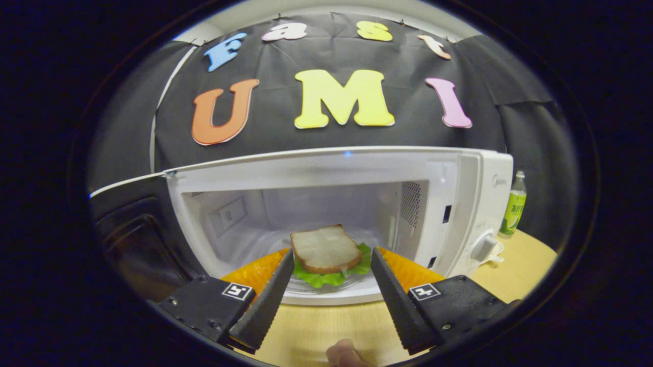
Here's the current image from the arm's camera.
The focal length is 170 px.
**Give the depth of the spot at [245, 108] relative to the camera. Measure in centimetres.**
45.9

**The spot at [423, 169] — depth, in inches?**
5.2

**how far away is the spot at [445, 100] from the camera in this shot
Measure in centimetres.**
47.2

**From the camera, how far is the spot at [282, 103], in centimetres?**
49.5

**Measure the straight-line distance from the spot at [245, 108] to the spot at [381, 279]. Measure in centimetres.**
62.8

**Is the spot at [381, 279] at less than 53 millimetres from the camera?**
No

